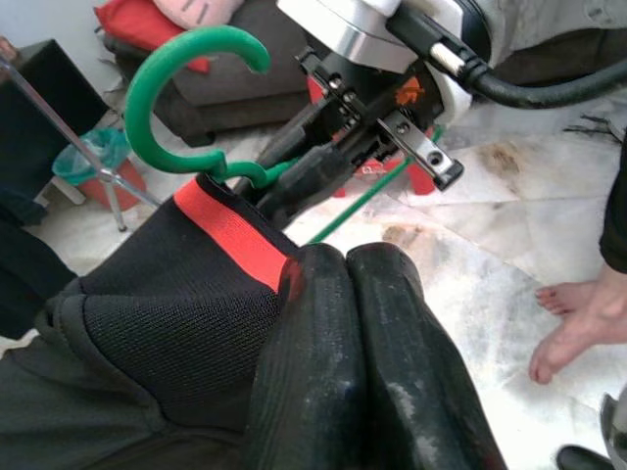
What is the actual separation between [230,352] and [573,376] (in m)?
0.905

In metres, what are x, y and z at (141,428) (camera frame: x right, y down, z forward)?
(-0.055, 0.061, 0.123)

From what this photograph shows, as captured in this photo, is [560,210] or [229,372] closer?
[229,372]

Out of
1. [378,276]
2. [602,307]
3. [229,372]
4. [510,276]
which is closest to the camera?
[378,276]

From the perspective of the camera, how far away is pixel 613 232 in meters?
0.603

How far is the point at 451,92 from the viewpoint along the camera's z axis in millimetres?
162

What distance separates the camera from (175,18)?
119.7 cm

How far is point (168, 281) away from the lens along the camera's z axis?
129mm

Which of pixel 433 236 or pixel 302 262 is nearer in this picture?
pixel 302 262

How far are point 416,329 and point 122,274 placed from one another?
0.356 feet

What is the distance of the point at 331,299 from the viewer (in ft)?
0.217

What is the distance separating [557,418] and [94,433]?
874 mm

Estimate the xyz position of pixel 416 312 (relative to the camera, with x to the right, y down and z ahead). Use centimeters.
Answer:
(1.6, 1.3, 6.5)

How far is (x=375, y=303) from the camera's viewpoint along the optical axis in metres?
0.067

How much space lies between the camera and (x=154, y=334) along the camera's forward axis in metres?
0.108

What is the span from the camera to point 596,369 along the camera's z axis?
2.582 ft

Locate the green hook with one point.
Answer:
(157, 88)

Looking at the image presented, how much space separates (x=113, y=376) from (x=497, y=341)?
0.896 metres
